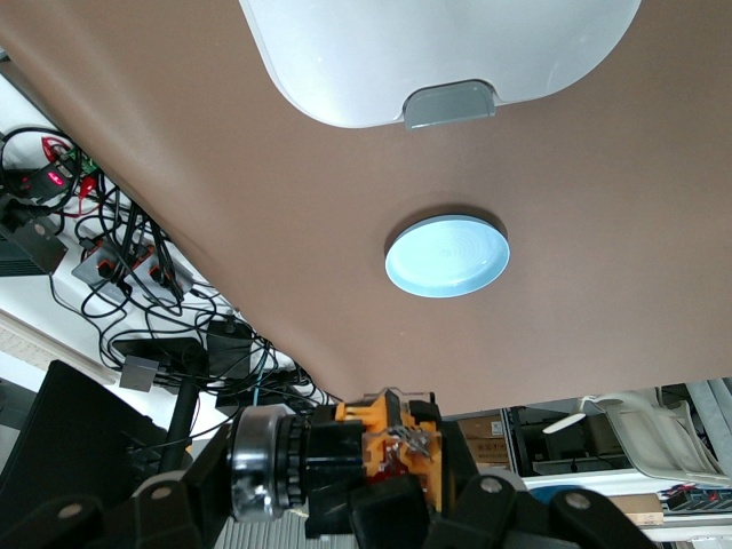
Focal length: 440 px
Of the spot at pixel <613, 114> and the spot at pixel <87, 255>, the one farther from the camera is the spot at pixel <87, 255>.
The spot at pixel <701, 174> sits 57 cm from the camera.
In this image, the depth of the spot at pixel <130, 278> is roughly 68 cm.
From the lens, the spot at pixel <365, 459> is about 13 cm away.
